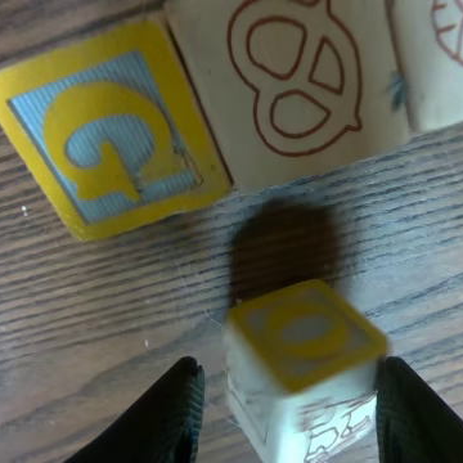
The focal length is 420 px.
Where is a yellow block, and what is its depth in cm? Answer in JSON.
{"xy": [93, 104], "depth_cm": 6.2}
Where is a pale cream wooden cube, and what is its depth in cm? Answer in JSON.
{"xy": [306, 347], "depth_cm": 9.4}
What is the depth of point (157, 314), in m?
0.12
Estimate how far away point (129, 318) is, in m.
0.12
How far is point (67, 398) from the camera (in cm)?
13.7
